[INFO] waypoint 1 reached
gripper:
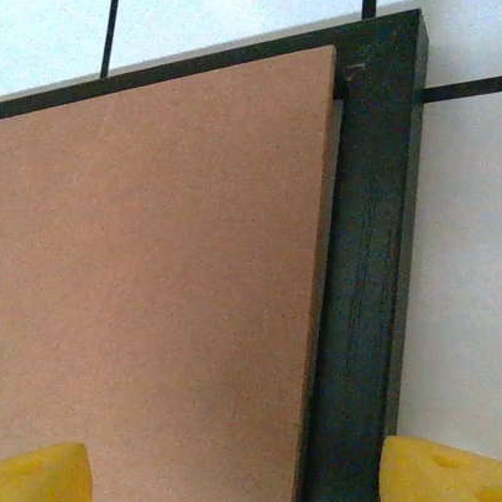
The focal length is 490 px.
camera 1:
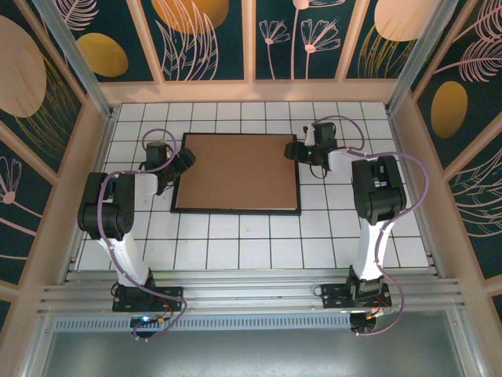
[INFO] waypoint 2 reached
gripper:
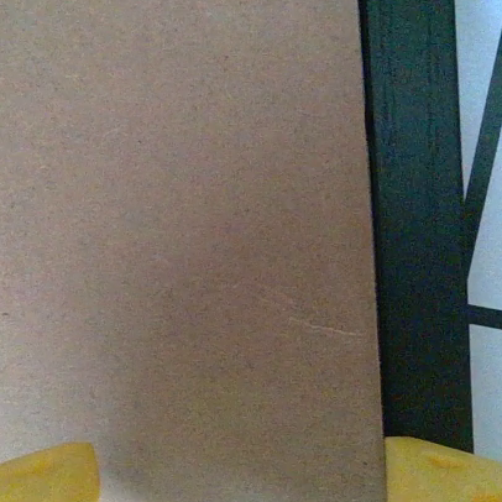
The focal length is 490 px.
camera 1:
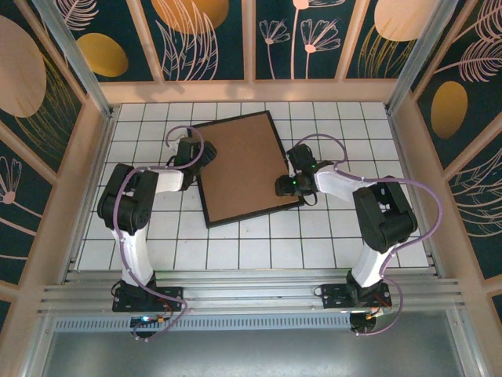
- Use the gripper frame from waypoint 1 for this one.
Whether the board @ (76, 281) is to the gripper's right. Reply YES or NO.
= NO
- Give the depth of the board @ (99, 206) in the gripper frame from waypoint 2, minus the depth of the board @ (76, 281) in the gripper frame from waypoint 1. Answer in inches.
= -2
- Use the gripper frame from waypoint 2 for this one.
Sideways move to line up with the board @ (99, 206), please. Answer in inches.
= 1 to the left
